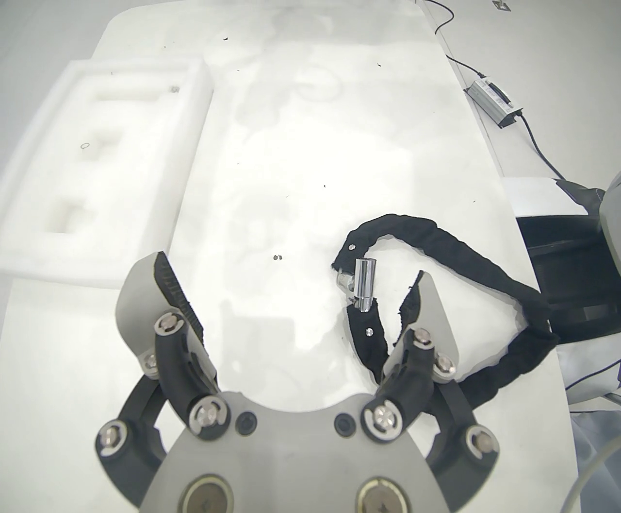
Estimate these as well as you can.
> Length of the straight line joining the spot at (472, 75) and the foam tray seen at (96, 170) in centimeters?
182.6 cm
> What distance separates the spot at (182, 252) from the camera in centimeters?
25.1 cm
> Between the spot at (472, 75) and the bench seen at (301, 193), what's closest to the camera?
the bench seen at (301, 193)
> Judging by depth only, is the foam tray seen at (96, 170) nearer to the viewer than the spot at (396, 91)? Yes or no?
yes
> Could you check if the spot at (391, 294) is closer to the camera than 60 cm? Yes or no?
yes
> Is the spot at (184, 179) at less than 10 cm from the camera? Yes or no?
no
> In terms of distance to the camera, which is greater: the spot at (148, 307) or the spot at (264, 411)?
the spot at (148, 307)
